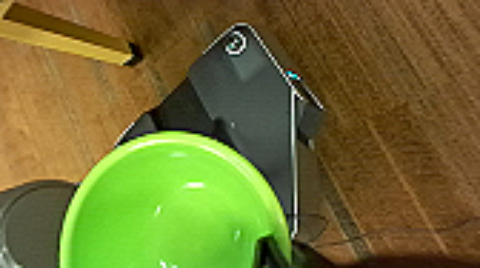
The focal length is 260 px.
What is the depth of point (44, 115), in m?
1.50
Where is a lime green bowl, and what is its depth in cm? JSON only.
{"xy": [172, 206], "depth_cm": 17.5}
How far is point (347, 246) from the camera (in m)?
0.84
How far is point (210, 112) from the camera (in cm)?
69.5
